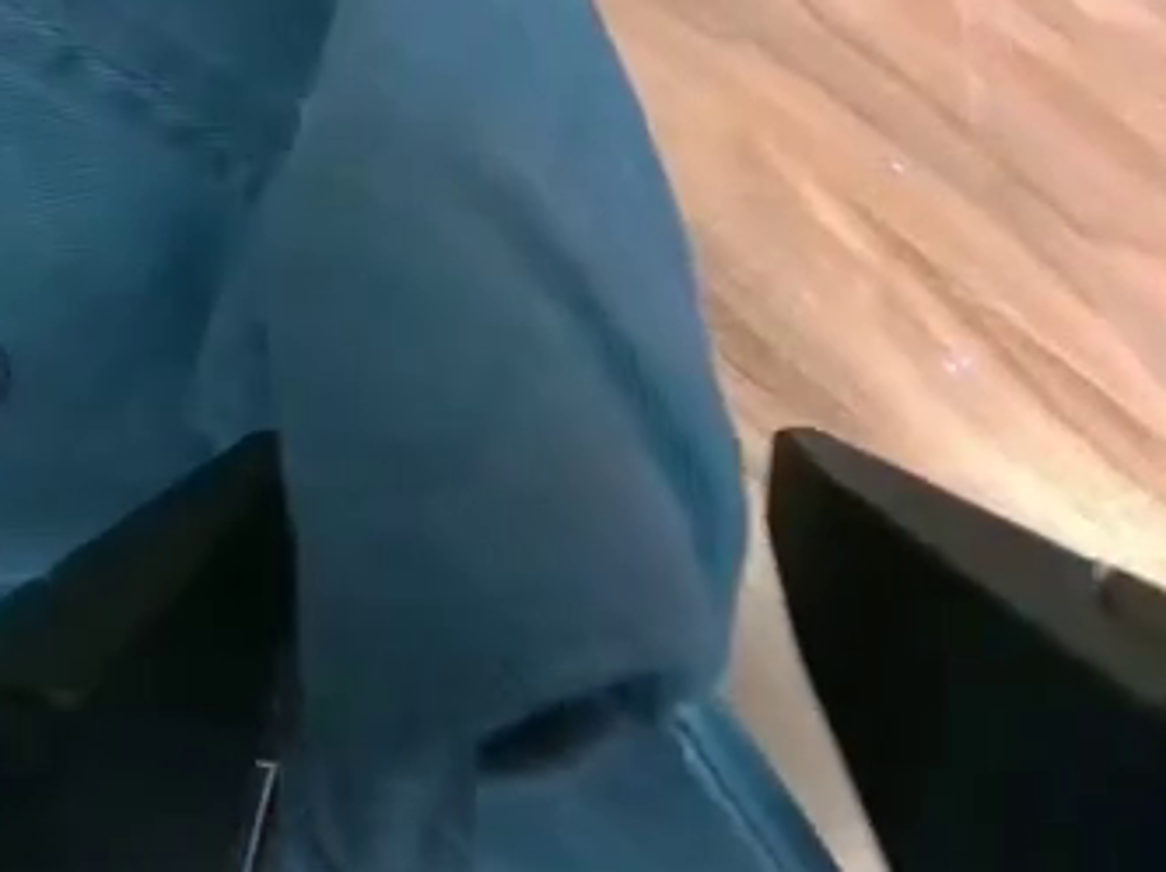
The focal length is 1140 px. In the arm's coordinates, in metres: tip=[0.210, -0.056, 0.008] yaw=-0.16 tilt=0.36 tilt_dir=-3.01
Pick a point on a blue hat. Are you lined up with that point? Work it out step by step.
Blue hat: pixel (15, 64)
Where the gripper would land: (555, 476)
Gap right in the image ≈ -0.056 m
Gap up in the image ≈ 0.035 m
Image right, in the arm's axes = (cos(yaw), sin(yaw)) = (cos(-0.16), sin(-0.16)) = (0.987, -0.159)
Image up, in the arm's axes = (-sin(yaw), cos(yaw)) = (0.159, 0.987)
Move = gap right * image right + gap up * image up = -0.056 * (0.987, -0.159) + 0.035 * (0.159, 0.987) = (-0.050, 0.043) m
Goal = tip + move = (0.210, -0.056) + (-0.050, 0.043) = (0.160, -0.013) m
Length of the move = sqrt((-0.050)^2 + 0.043^2) = 0.066 m
Lined up (within 0.02 m)? 0.066 >= 0.02, so no
